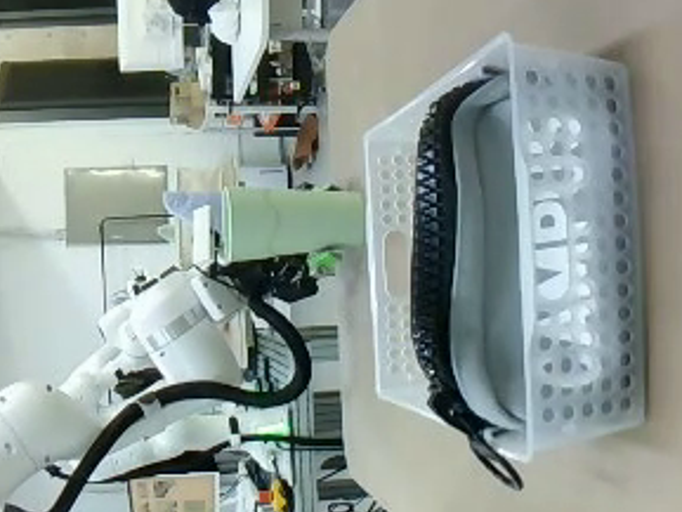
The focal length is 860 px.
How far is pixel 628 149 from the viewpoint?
1.489 ft

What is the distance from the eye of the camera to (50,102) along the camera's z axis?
5394mm

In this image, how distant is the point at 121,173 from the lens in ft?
18.221

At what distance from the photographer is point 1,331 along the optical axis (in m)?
5.475

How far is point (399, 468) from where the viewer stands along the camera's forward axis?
107.2 cm
